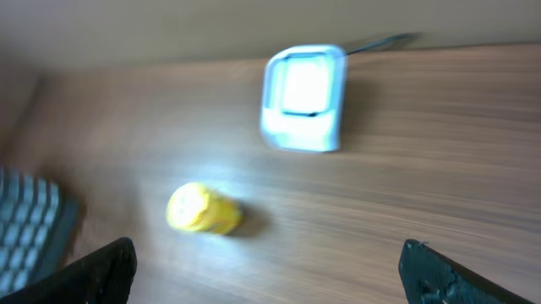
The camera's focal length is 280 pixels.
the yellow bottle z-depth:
0.330 meters
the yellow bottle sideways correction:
0.078 meters to the left
